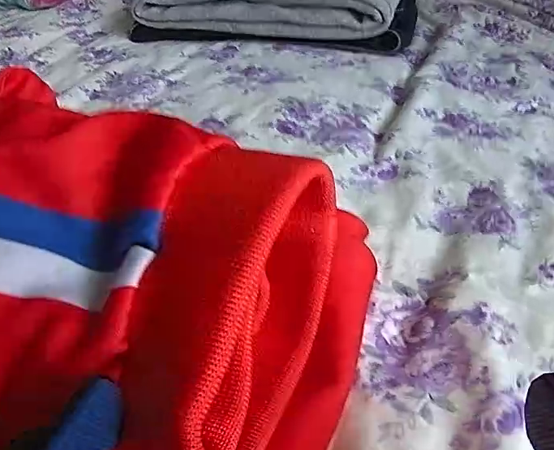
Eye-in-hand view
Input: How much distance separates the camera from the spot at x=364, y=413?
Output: About 15 cm
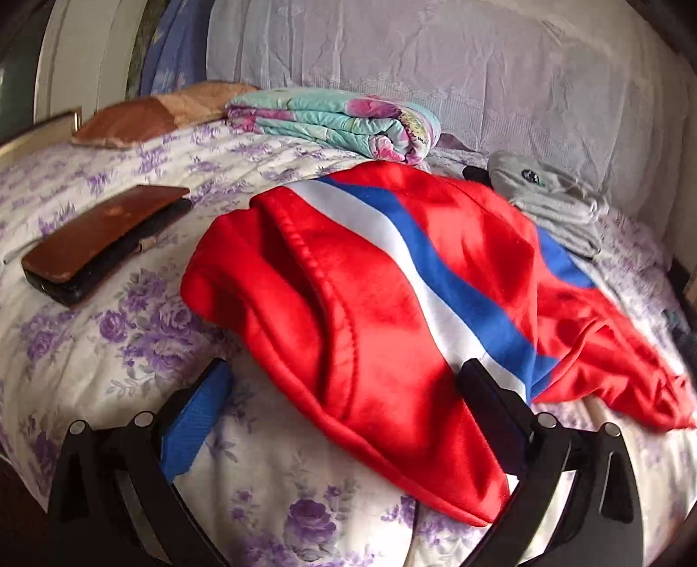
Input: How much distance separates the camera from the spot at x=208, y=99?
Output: About 51 cm
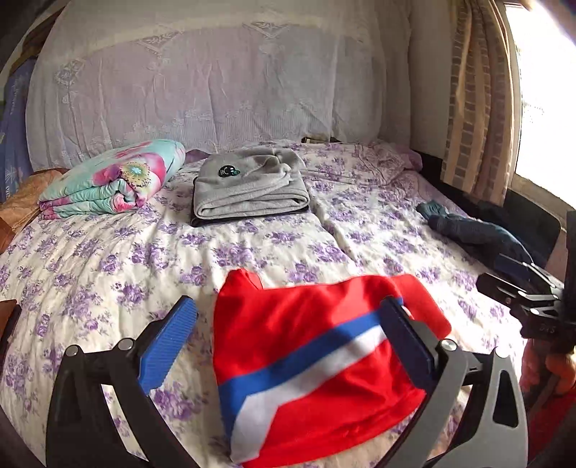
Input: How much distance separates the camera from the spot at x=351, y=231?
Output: About 45 cm
